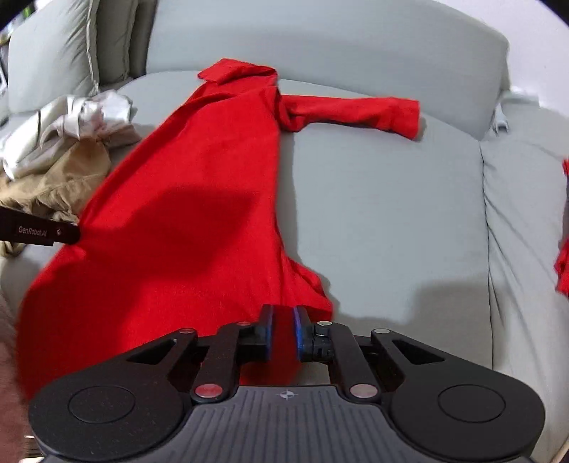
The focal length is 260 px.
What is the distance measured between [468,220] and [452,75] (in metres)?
0.312

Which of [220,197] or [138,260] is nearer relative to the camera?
[138,260]

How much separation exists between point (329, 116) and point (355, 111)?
3.8 centimetres

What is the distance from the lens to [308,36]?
0.398m

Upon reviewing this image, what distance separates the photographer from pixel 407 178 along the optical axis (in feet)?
0.964

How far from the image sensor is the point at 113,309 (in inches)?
6.01

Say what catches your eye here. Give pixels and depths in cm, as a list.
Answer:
- red shirt (199, 199): 23.3 cm
- grey sofa seat (384, 199): 26.7 cm

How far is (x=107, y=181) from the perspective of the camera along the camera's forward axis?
23.5 centimetres

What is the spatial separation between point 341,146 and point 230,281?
0.236 m

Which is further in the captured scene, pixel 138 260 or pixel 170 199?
pixel 170 199

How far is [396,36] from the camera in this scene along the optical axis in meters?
0.343

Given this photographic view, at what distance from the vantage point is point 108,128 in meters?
0.260

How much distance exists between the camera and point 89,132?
0.736 ft

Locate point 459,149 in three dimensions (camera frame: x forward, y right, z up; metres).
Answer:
(0.350, 0.283, 0.165)

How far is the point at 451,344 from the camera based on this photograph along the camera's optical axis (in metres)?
0.180

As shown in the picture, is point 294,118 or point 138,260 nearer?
point 138,260

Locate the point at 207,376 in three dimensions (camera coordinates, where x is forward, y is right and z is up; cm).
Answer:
(6.0, -2.1, -3.3)

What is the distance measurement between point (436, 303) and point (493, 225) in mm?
171
